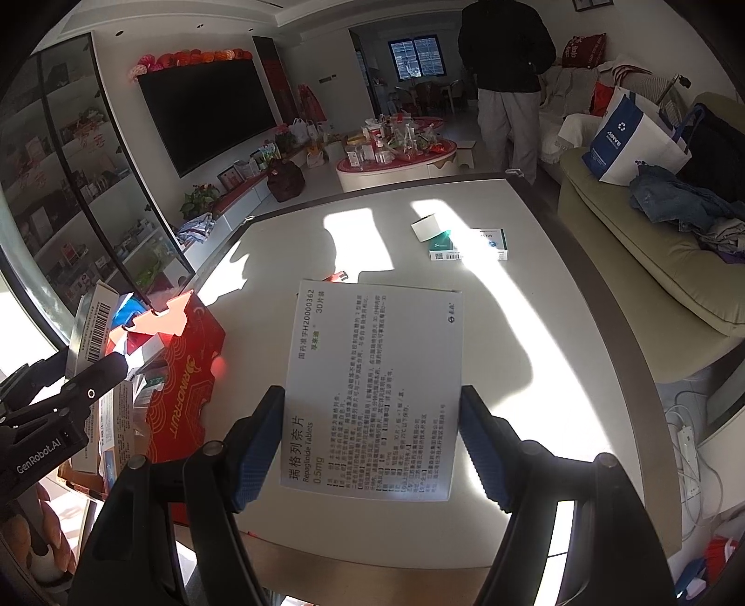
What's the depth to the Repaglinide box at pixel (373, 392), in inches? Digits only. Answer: 4.1
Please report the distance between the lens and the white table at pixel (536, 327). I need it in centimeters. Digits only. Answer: 26.9
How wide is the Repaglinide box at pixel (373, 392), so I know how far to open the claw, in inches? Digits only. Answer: 2.7
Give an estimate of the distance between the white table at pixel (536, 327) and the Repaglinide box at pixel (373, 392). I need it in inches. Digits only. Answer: 9.5
